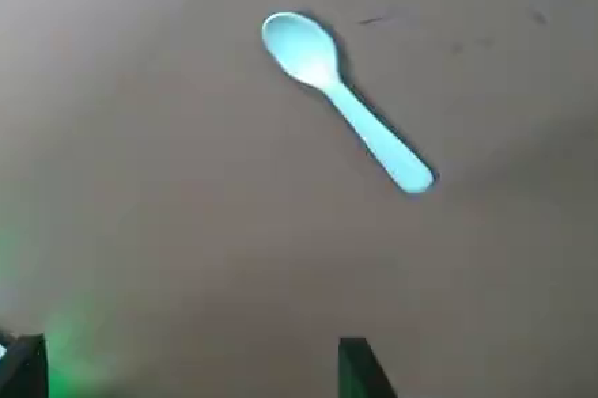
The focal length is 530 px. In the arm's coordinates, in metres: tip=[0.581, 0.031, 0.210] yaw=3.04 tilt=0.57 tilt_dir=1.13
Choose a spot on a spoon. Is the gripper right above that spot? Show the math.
Spoon: at (298, 42)
Where the gripper would land: (282, 52)
Error right in the image ≈ 0.009 m
Error up in the image ≈ 0.007 m
Image right, in the arm's axes = (cos(yaw), sin(yaw)) = (cos(3.04), sin(3.04)) = (-0.995, 0.101)
Image up, in the arm's axes = (-sin(yaw), cos(yaw)) = (-0.101, -0.995)
Move = error right × image right + error up × image up = 0.009 × (-0.995, 0.101) + 0.007 × (-0.101, -0.995) = (-0.010, -0.006) m
New position = tip + move = (0.581, 0.031) + (-0.010, -0.006) = (0.571, 0.025) m
Distance to move = √((-0.010)² + (-0.006)²) = 0.012 m
Lined up (within 0.02 m)? 0.012 < 0.02, so yes
